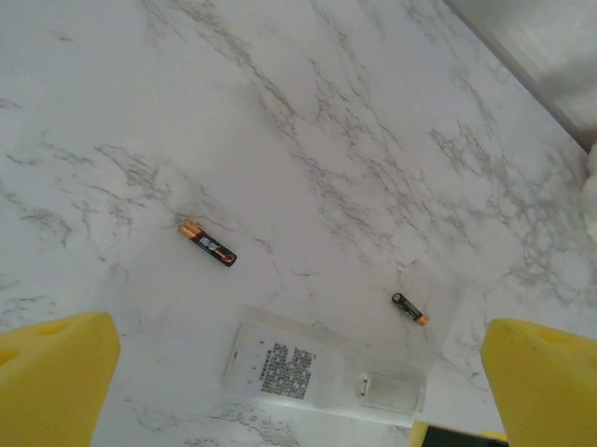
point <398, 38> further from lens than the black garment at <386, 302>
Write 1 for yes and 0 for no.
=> no black garment in this image
Estimate the real-world distance between the remote control at <322, 371> and point <177, 106>. Measure in inches.
=> 8.3
